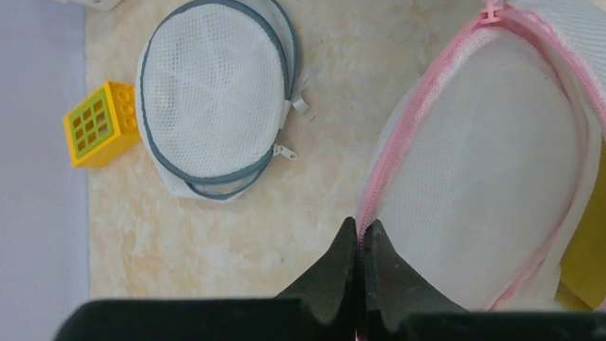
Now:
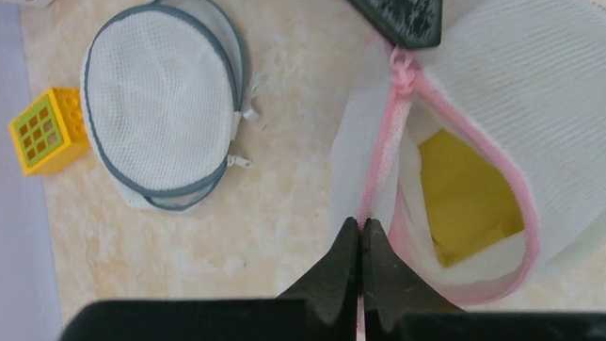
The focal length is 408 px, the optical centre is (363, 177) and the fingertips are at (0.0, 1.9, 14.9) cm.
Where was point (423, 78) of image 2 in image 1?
[516, 11]
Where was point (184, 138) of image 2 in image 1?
[232, 127]
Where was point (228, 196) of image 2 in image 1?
[270, 189]
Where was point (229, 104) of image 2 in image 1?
[280, 92]
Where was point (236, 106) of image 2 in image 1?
[286, 95]
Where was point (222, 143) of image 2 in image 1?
[270, 131]
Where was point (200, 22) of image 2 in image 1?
[258, 13]
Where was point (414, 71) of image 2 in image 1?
[504, 6]
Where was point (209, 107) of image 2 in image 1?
[259, 96]
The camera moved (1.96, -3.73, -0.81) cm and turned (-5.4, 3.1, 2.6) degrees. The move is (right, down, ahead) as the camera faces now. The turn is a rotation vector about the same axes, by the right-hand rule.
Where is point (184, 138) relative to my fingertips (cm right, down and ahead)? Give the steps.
Same point in image 1: (232, 127)
Lens distortion: small
Corrected for the turn = (232, 127) rotated by (5.4, -3.1, -2.6) degrees = (202, 93)
Shift in y = 93 - 138 = -45 px
Pixels from centre = 93 - 177 = -84 px
Depth = (focal length * move down - pixels from centre * move ahead) / shift = (408 * (-3.73) - (-84) * (-0.81)) / (-45) = (-1521.84 - 68.04) / (-45) = -1589.88 / (-45) = 35.3 cm
Right of the camera = (x - centre x) * depth / focal length = (184 - 363) * 35.3 / 408 = -15.5 cm
Down from the camera = (y - centre y) * depth / focal length = (138 - 177) * 35.3 / 408 = -3.4 cm
From the fingertips = (right, down, depth) - fingertips = (-15.5, -3.4, 35.3) - (0.0, 1.9, 14.9) = (-15.5, -5.3, 20.4) cm
If I closed now, would that point be between the fingertips? no
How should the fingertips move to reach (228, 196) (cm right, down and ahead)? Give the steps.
Same point in image 1: (270, 189)
Lens distortion: small
Corrected for the turn = (270, 189) rotated by (5.4, -3.1, -2.6) degrees = (246, 155)
Shift in y = 155 - 196 = -41 px
Pixels from centre = 155 - 177 = -22 px
Depth = (focal length * move down - pixels from centre * move ahead) / shift = (408 * (-3.73) - (-22) * (-0.81)) / (-41) = (-1521.84 - 17.82) / (-41) = -1539.66 / (-41) = 37.6 cm
Right of the camera = (x - centre x) * depth / focal length = (228 - 363) * 37.6 / 408 = -12.4 cm
Down from the camera = (y - centre y) * depth / focal length = (196 - 177) * 37.6 / 408 = 1.8 cm
From the fingertips = (right, down, depth) - fingertips = (-12.4, 1.8, 37.6) - (0.0, 1.9, 14.9) = (-12.4, -0.1, 22.7) cm
If I closed now, would that point be between the fingertips? no
